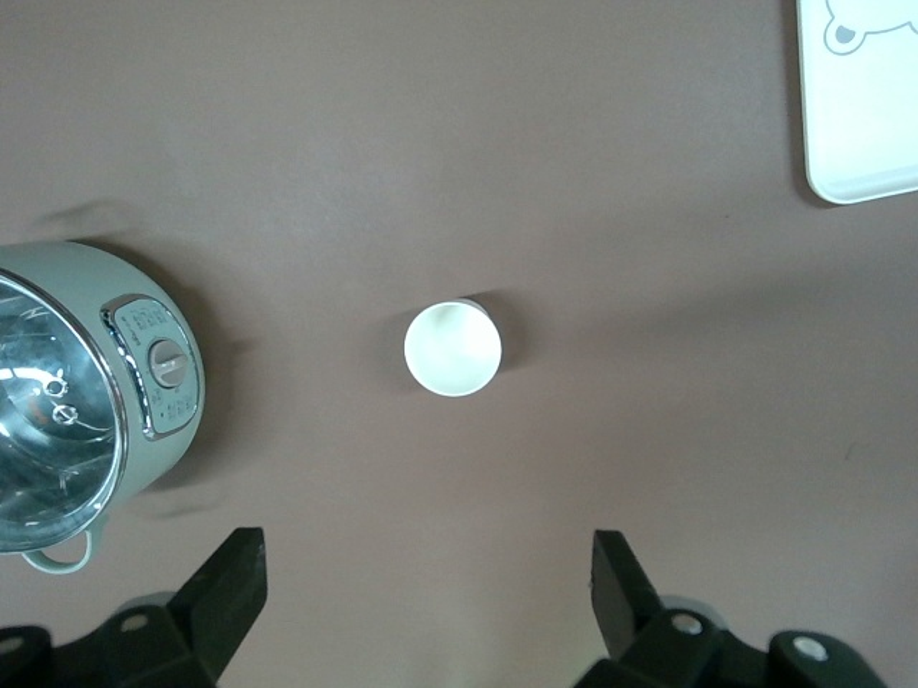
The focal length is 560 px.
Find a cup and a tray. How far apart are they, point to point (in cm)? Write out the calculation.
Cup: at (453, 337), depth ≈ 51.5 cm
Tray: at (858, 46), depth ≈ 43.8 cm
Offset across the image ≈ 39.5 cm
Depth offset = 51.5 - 43.8 = 7.7 cm
Distance = √(offset across the image² + depth offset²) = √(39.5² + 7.7²) = 40.2 cm
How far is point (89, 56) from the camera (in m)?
0.483
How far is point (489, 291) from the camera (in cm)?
51.0
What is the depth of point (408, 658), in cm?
61.6
